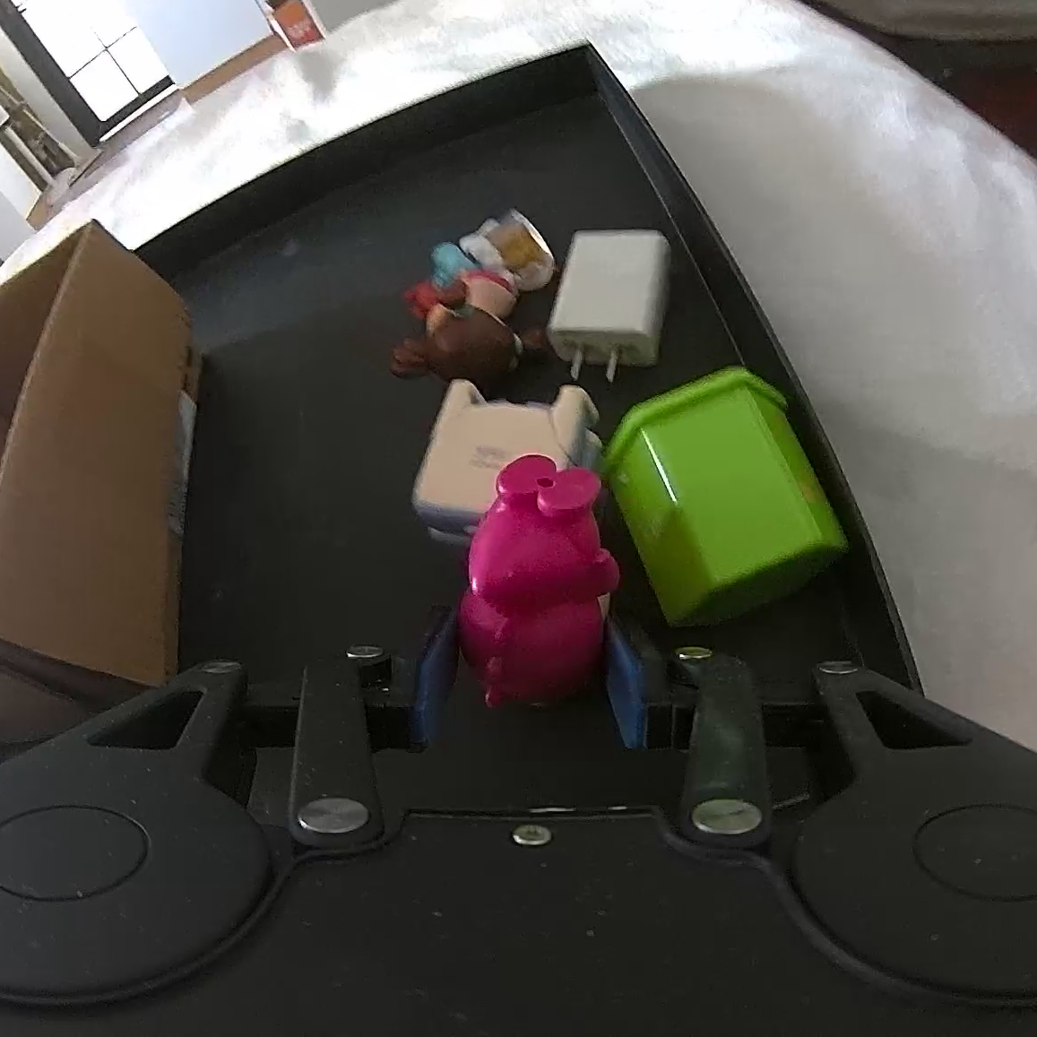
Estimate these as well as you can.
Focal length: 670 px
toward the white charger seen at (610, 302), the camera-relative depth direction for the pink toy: farther
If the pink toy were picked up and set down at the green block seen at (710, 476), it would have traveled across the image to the right.
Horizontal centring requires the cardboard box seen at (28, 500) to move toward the right.
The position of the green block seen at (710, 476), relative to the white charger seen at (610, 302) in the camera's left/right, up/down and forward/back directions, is 1.4 centimeters right, 5.3 centimeters down and 6.4 centimeters back.
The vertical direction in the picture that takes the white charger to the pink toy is down.
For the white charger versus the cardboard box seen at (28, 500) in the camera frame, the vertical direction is up.
